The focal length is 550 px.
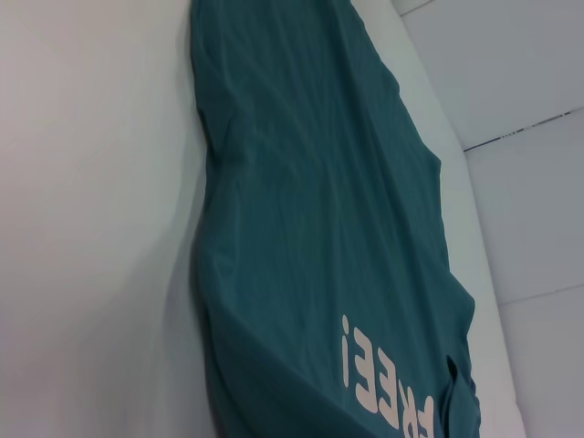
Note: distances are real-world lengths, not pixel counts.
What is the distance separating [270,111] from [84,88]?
163 mm

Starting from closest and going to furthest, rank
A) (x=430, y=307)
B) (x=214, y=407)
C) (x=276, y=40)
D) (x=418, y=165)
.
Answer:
(x=214, y=407), (x=276, y=40), (x=430, y=307), (x=418, y=165)

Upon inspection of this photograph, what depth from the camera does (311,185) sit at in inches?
15.56

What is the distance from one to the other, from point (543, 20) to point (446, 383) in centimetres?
73.3

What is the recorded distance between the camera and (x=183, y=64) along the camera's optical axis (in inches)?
11.67

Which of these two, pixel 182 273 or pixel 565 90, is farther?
pixel 565 90

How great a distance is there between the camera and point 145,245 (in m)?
0.226

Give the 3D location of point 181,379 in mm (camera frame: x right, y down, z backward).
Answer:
(-42, 62, -222)

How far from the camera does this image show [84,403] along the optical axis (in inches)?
7.03

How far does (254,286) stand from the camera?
27.9 cm

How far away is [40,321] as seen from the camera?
0.173 meters

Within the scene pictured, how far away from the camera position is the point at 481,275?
954 mm

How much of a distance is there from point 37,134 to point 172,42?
120 millimetres

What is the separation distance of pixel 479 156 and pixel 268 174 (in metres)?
0.972

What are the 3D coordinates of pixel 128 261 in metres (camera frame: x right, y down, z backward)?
(-0.061, 0.015, -0.215)

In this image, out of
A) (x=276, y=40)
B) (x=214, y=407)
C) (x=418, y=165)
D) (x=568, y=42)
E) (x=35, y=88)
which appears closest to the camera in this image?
(x=35, y=88)

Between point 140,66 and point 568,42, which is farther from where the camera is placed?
point 568,42

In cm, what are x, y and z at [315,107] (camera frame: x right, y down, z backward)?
(2.4, -9.4, -45.3)

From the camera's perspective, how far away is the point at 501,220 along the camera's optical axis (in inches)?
43.36

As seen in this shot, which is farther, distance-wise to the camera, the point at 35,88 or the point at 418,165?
the point at 418,165

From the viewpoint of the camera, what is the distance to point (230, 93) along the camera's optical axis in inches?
12.32

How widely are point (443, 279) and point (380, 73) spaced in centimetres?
26.6

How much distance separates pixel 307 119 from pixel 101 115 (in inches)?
8.84
